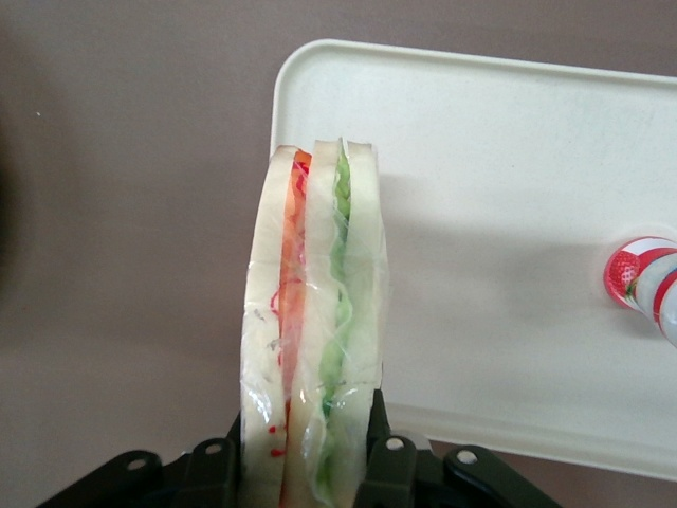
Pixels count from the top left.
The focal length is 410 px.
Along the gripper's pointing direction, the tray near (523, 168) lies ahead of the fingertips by 11.0 cm.
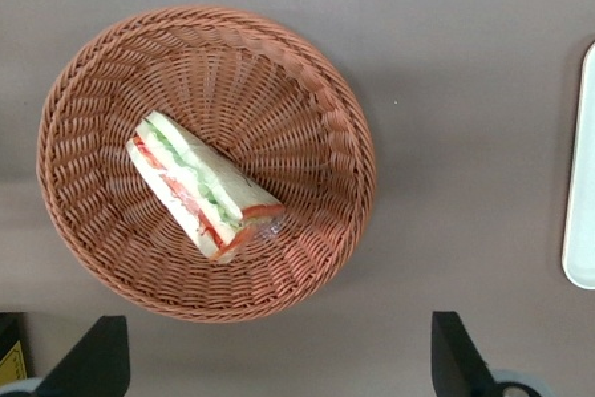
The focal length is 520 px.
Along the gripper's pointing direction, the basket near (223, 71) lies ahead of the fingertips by 32.2 cm.
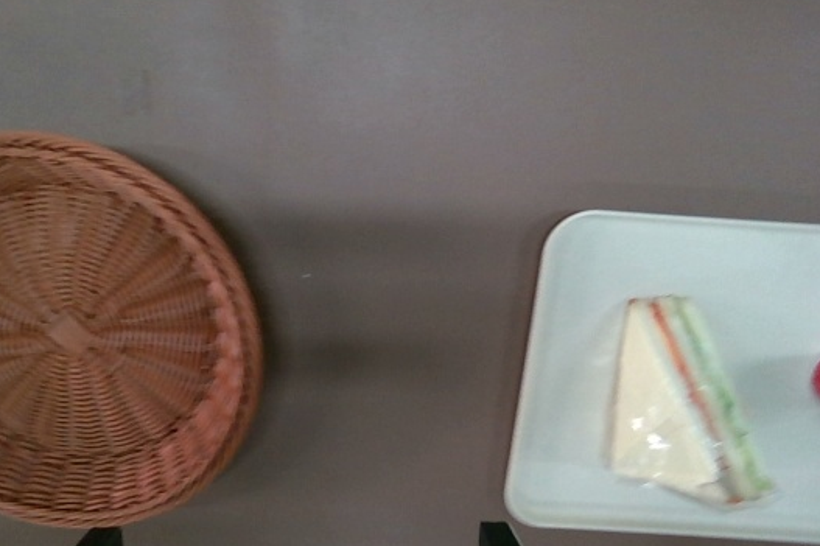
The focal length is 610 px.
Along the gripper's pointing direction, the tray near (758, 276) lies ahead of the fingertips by 28.8 cm.
